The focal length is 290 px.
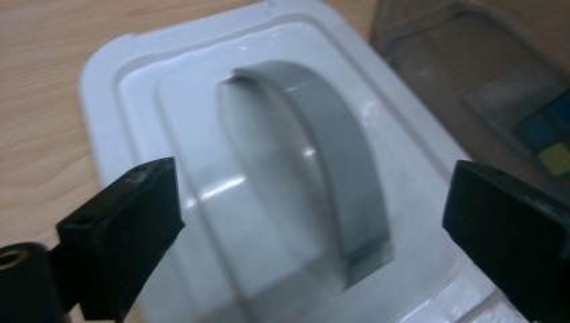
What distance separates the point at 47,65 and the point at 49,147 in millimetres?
61

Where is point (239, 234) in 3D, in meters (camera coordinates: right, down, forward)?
(-0.022, 0.035, 0.141)

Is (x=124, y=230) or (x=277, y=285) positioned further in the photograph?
(x=277, y=285)

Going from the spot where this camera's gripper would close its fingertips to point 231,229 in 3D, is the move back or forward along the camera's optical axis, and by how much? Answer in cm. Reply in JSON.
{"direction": "forward", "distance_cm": 2.8}

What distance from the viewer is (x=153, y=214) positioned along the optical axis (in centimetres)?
7.8

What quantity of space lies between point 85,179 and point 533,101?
10.88 inches

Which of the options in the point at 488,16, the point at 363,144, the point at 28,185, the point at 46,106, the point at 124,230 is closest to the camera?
the point at 124,230

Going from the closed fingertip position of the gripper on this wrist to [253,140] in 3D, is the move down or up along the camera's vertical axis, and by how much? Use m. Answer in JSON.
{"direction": "up", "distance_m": 0.019}

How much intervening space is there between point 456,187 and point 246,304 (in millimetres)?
96

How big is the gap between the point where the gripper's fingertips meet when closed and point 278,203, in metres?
0.040

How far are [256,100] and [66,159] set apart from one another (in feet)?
0.348

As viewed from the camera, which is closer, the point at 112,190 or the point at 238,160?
the point at 112,190

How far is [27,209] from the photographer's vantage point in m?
0.138

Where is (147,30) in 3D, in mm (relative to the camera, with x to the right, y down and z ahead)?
(-94, -90, 197)

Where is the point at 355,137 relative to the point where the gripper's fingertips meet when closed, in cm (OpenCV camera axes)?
(2.0, -1.7, 0.7)

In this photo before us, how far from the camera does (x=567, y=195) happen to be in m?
0.163

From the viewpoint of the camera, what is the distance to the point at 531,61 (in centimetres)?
21.3

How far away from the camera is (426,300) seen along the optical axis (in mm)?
131

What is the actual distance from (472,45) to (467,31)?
15 millimetres

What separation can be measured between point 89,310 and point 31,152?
0.425 ft

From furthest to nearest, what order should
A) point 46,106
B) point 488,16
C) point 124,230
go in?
point 488,16, point 46,106, point 124,230

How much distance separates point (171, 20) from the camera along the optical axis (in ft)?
0.667

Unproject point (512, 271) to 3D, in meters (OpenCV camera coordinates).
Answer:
(0.055, 0.027, 0.070)

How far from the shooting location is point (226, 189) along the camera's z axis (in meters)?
0.150

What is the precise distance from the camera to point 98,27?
0.195 meters

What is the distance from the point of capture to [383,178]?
0.160m

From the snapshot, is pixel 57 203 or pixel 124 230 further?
pixel 57 203
